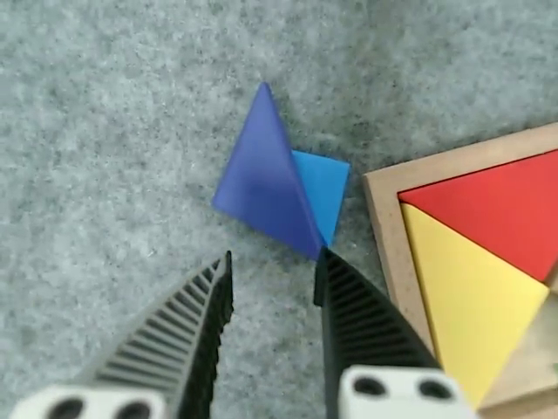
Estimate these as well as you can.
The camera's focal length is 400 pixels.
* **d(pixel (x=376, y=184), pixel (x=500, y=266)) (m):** 0.05
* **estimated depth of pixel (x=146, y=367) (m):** 0.08
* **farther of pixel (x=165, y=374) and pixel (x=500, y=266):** pixel (x=500, y=266)
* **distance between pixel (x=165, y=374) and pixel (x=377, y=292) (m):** 0.06
